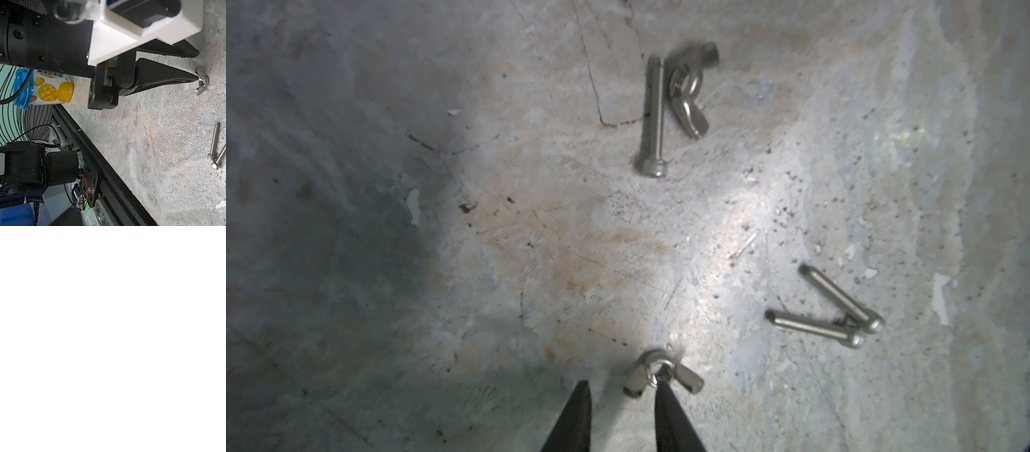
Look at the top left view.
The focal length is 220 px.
<question>How far away from the viewer does pixel (x=145, y=101) sit?</question>
<answer>330 millimeters</answer>
<question>How far away from the viewer does pixel (x=105, y=170) sit?</question>
<answer>434 millimeters</answer>
<question>How far away from the viewer does pixel (x=116, y=80) sit?</question>
<answer>179 millimeters</answer>
<question>How far away from the viewer does pixel (x=40, y=80) sit?</question>
<answer>600 millimeters</answer>
<question>How far away from the viewer does pixel (x=210, y=154) sit?</question>
<answer>208 millimeters</answer>
<question>How far away from the viewer does pixel (x=206, y=60) sit?</question>
<answer>223 millimeters</answer>
<question>Find the distance between pixel (x=168, y=35) and the camera.</question>
<answer>127 millimeters</answer>
